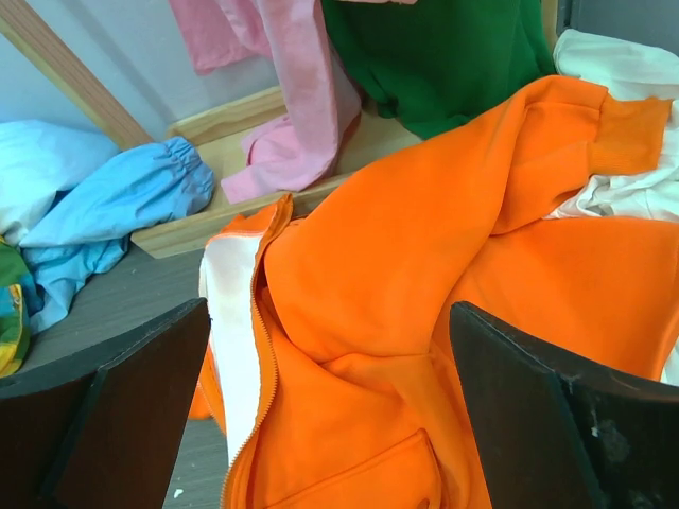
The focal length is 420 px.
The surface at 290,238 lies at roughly 14.8 inches from the camera.
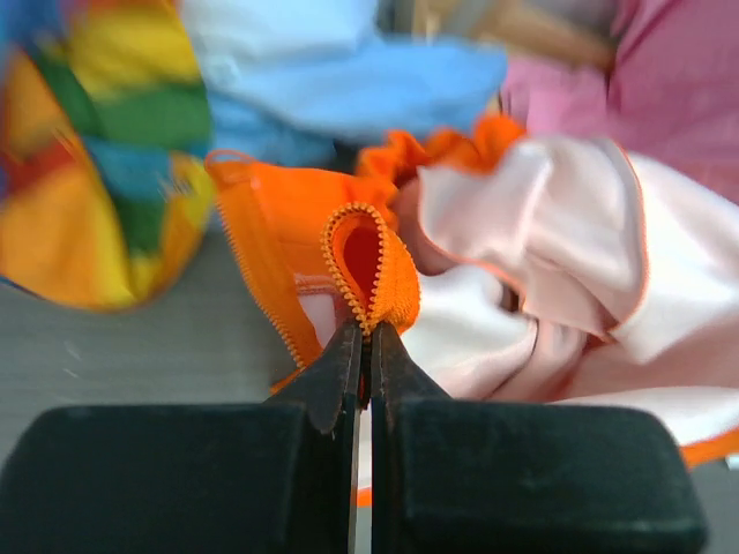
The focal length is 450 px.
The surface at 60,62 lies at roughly 11.7 inches from the camera.
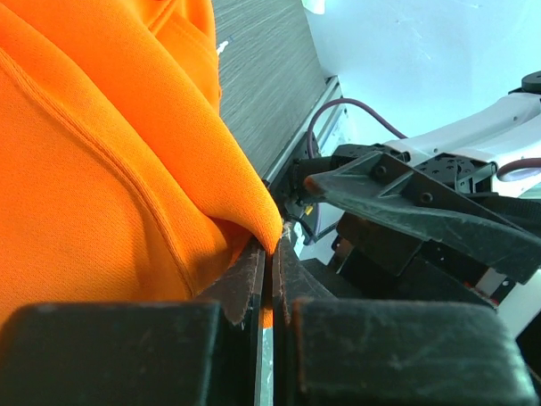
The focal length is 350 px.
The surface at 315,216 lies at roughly 21.7 inches from the camera.
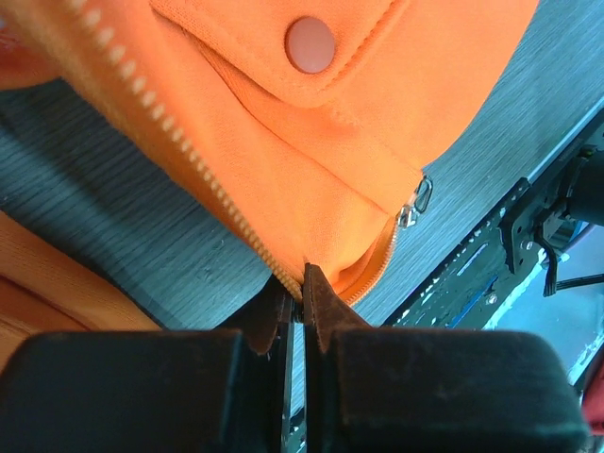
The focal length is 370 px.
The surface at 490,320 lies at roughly 13.5 inches from the camera.
